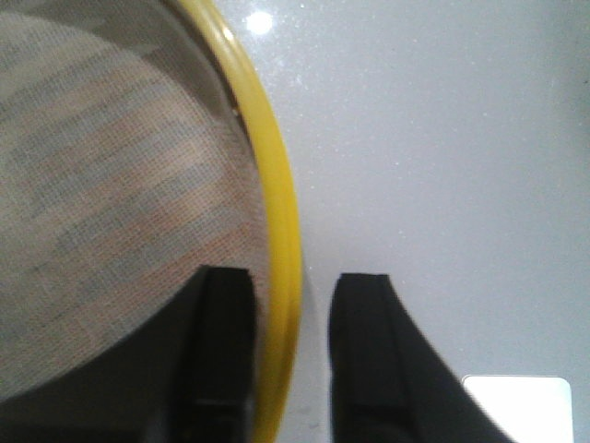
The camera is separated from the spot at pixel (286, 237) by 12 cm.
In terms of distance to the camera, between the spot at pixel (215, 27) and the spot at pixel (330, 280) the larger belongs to the spot at pixel (330, 280).
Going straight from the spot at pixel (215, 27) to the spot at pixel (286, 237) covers 6 cm.
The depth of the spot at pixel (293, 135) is 17 cm.
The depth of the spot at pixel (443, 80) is 18 cm.
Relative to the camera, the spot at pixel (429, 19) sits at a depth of 18 cm.
